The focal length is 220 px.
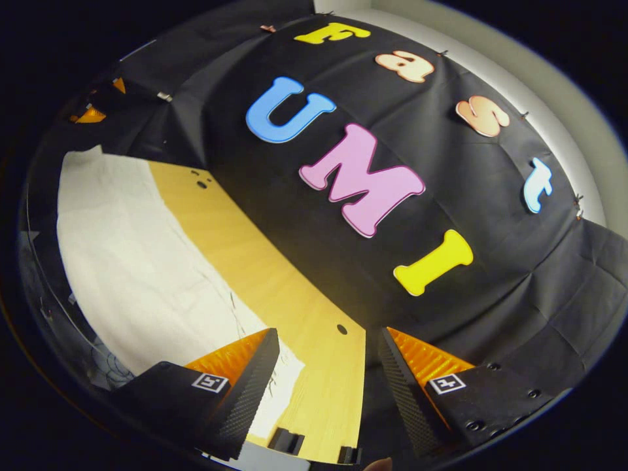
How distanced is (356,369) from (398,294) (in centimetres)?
36.1

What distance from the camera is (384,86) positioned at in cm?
52.6

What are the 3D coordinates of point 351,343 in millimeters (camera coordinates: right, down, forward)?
(134, 458, 681)

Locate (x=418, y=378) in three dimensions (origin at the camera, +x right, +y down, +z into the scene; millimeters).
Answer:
(46, 75, 66)

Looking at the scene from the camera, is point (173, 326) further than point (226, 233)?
No

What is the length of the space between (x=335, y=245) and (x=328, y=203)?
0.177m

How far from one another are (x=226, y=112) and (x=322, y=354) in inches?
44.19

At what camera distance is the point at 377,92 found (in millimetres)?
541

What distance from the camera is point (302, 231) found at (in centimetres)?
80.3

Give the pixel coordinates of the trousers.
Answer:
(127, 261)

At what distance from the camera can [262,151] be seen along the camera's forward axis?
746 mm

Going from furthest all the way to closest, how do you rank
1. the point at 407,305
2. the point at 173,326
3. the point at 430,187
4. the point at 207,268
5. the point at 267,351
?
1. the point at 407,305
2. the point at 430,187
3. the point at 207,268
4. the point at 173,326
5. the point at 267,351

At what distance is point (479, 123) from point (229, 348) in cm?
94.2

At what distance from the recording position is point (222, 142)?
79.9cm

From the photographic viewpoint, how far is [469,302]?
64.7 centimetres

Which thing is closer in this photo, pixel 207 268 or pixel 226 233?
pixel 207 268

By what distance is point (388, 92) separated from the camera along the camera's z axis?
53.0 cm

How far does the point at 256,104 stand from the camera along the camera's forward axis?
2.189 feet
